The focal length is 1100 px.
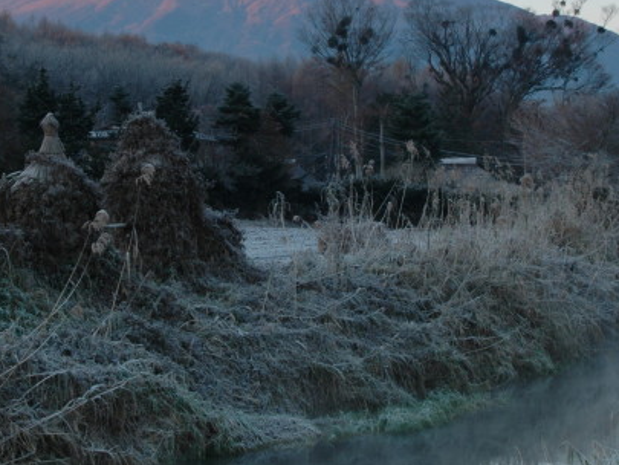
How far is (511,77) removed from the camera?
5599cm

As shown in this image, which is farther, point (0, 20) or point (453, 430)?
point (0, 20)

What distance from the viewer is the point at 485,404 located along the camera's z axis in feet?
38.4

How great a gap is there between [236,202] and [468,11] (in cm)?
3087

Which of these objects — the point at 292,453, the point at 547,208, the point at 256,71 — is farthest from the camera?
the point at 256,71

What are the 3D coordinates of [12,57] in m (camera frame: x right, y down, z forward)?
(-12.36, -7.29, 45.36)

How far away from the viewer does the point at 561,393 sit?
12309 mm

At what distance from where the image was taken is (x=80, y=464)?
8230mm

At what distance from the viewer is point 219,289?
11650mm

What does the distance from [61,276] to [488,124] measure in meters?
45.4

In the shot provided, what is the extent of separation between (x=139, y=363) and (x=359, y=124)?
3757cm

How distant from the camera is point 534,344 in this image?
13686 millimetres

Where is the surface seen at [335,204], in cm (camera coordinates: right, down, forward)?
(34, -38, 1468)

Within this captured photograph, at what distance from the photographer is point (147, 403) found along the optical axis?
8.96m

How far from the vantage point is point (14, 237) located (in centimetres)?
1016

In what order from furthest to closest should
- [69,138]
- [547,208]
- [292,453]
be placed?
[69,138]
[547,208]
[292,453]

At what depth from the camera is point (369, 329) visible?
11962 mm

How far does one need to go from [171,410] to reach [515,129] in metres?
40.0

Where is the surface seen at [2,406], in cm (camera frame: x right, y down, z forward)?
(-227, 128, 813)

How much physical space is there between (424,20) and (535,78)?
21.7 feet

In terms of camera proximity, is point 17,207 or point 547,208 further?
point 547,208

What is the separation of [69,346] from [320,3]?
163ft

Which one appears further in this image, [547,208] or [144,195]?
[547,208]
